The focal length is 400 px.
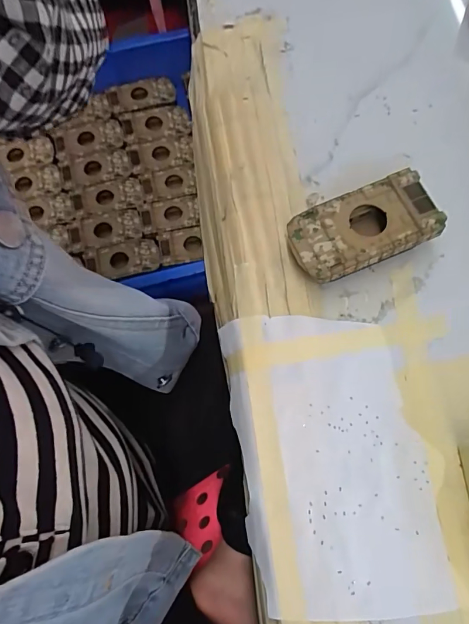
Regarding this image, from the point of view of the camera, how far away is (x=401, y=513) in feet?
0.716

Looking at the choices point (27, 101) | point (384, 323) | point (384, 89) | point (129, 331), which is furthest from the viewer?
point (384, 89)

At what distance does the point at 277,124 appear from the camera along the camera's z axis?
0.347 m

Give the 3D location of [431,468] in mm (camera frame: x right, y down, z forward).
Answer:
(122, 98, 227)

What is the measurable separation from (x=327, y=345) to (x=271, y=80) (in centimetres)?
23.3

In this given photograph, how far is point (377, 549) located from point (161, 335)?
21.9cm

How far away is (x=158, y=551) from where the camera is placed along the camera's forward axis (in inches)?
12.40

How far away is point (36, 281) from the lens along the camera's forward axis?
0.699 ft

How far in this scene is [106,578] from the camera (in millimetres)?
215

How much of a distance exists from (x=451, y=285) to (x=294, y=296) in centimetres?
10.9

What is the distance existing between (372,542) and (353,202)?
0.716 feet

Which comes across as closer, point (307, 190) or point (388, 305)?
point (388, 305)

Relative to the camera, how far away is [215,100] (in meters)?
0.359

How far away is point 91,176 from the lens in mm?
622

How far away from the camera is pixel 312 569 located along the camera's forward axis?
21.0cm

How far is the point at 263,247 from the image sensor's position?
291mm

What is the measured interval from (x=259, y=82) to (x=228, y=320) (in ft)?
0.679

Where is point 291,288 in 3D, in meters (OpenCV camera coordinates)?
(0.041, -0.013, 0.281)

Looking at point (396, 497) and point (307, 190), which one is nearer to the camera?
point (396, 497)

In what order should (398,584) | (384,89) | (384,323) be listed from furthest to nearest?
(384,89)
(384,323)
(398,584)

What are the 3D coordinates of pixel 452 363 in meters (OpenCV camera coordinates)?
(0.144, 0.036, 0.252)

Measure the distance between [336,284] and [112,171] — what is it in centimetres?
45.7

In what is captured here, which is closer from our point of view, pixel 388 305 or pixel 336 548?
pixel 336 548
